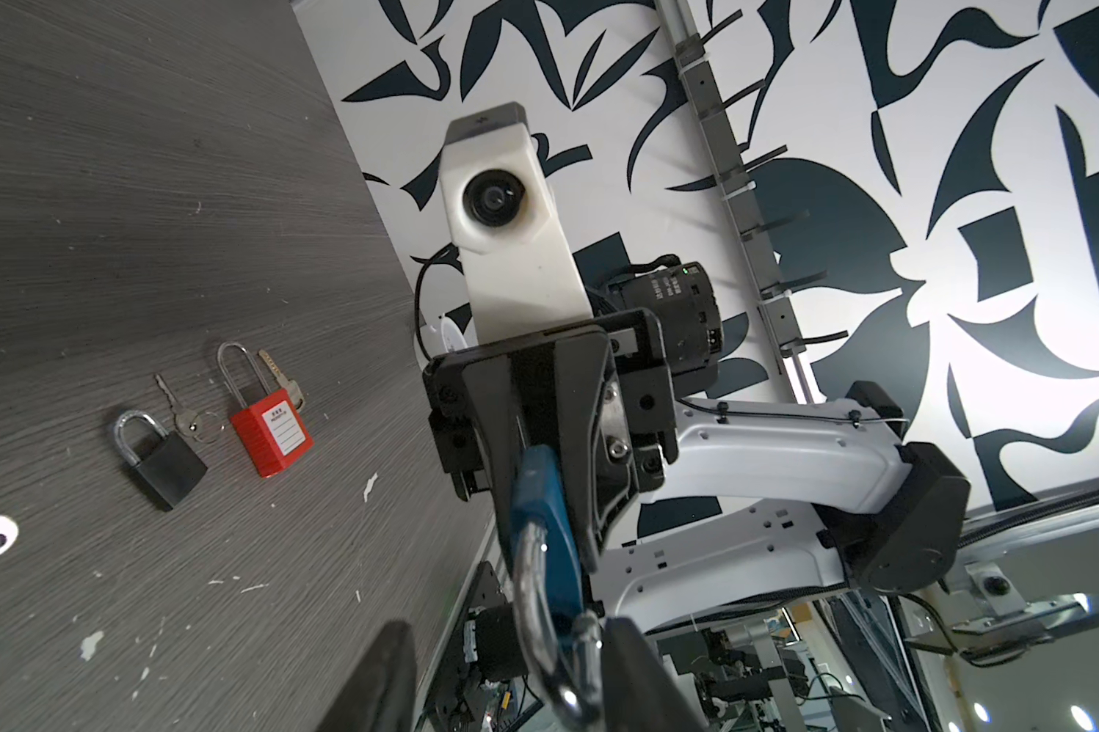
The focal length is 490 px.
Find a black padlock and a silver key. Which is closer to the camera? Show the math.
Black padlock: at (171, 471), depth ~ 26.3 cm
Silver key: at (195, 422), depth ~ 30.0 cm
Depths: 26.3 < 30.0
Closer to the camera: black padlock
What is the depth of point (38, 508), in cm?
21.4
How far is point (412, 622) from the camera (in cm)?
43.0
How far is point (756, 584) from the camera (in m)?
0.376
